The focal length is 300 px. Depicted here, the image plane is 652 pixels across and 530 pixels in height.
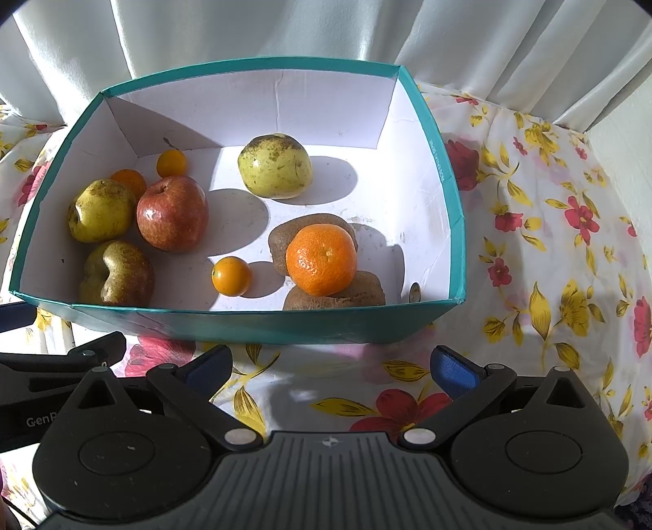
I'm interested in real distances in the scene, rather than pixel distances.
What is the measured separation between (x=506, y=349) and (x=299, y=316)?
20.2 cm

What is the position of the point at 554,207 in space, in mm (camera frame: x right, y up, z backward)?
(278, 83, -296)

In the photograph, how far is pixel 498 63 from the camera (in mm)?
282

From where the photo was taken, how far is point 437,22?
0.800ft

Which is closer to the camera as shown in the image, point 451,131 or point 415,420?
point 415,420

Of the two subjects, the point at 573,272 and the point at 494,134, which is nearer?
the point at 573,272

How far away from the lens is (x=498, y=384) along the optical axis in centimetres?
7.1

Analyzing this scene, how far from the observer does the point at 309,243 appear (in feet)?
0.596

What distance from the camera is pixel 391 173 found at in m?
0.270

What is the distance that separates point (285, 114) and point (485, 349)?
27.7cm

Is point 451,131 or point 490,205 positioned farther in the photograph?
point 451,131

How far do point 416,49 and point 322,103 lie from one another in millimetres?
173

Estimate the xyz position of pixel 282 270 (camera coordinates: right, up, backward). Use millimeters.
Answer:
(-36, 3, -225)

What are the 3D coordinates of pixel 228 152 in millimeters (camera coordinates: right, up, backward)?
(-106, 126, -285)

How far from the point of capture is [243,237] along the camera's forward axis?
25.2cm

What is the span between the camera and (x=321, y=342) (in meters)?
0.210

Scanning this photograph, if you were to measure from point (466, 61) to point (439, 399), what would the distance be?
15.53 inches

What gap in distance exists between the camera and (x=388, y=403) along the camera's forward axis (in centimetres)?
21.3

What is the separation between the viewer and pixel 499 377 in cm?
7.5

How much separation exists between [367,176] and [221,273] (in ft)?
0.543

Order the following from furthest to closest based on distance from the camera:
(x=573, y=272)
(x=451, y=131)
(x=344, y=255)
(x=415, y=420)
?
(x=451, y=131) > (x=573, y=272) > (x=415, y=420) > (x=344, y=255)

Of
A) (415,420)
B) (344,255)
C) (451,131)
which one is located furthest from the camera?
(451,131)

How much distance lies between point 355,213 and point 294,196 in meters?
0.057
